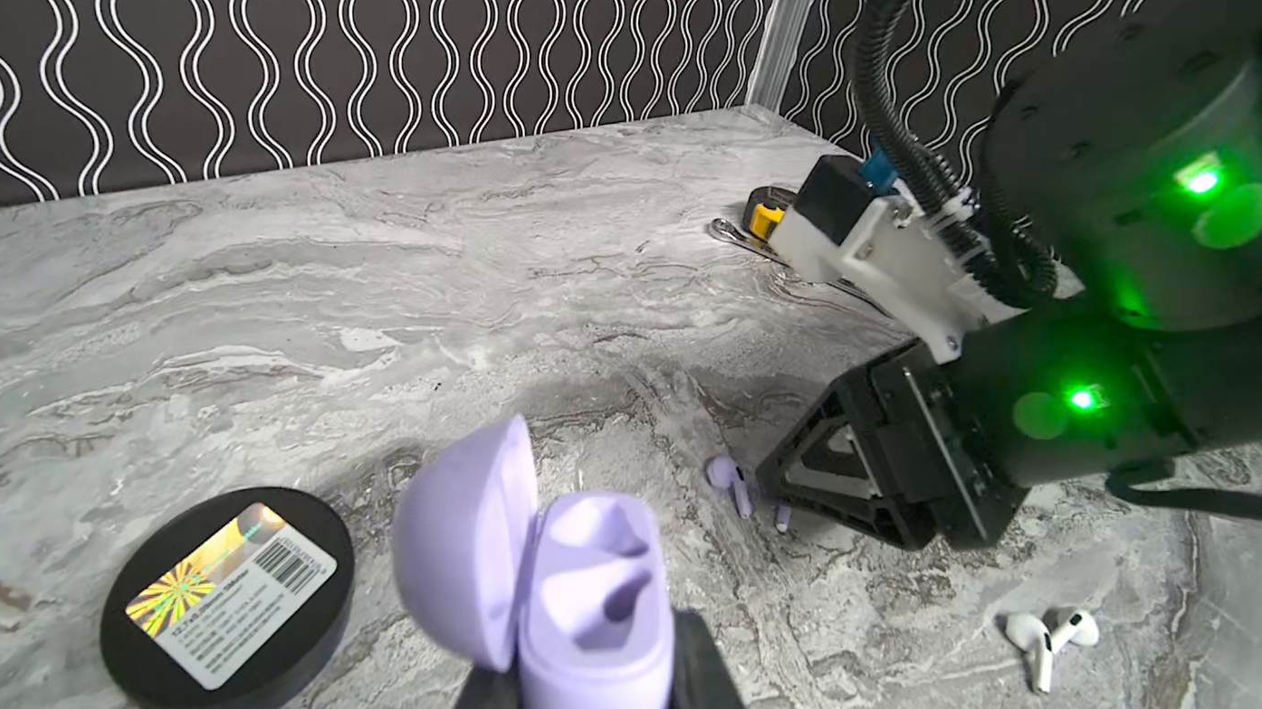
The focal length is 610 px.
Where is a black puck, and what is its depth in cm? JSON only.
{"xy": [224, 616], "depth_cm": 22.1}
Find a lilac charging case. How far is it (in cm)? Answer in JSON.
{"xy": [543, 590], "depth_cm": 7.8}
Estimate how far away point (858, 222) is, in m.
0.252
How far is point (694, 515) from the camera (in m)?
0.317
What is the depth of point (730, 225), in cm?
57.0
